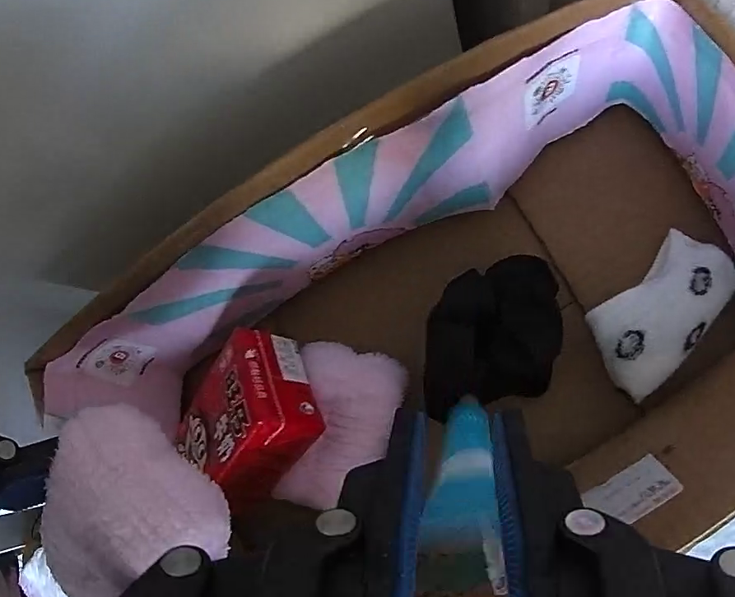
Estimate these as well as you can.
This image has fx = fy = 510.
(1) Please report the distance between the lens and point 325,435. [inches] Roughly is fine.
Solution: 8 in.
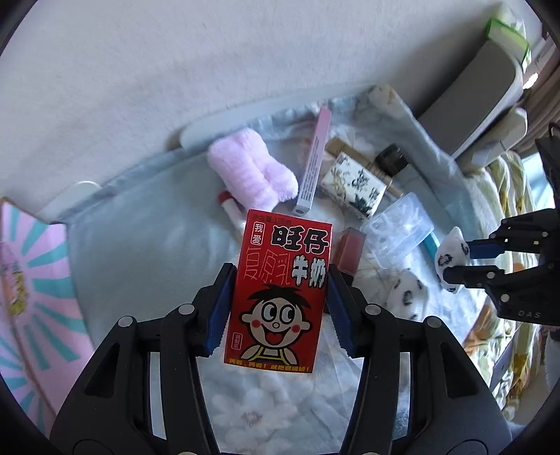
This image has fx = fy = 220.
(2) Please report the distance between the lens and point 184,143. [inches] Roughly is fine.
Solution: 7 in.
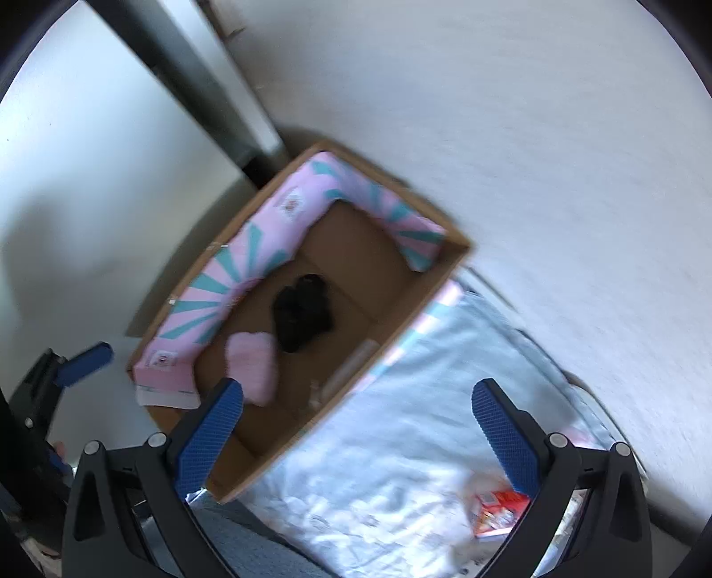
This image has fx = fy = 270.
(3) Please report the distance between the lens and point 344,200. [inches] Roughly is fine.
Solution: 11 in.
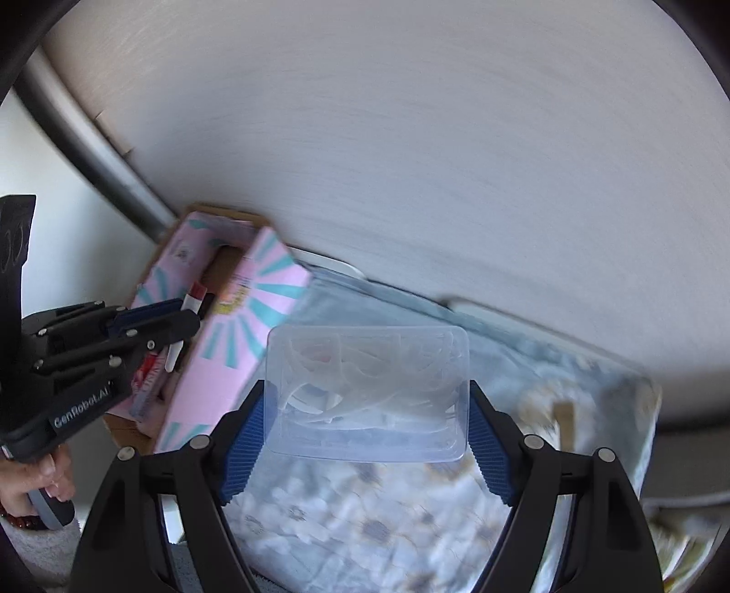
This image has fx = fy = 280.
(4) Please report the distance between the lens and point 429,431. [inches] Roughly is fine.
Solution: 4 in.
